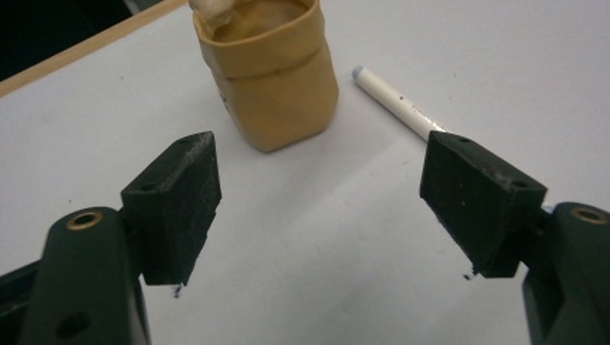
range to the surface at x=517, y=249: 8 centimetres
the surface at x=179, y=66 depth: 29 centimetres
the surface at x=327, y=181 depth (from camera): 18 centimetres
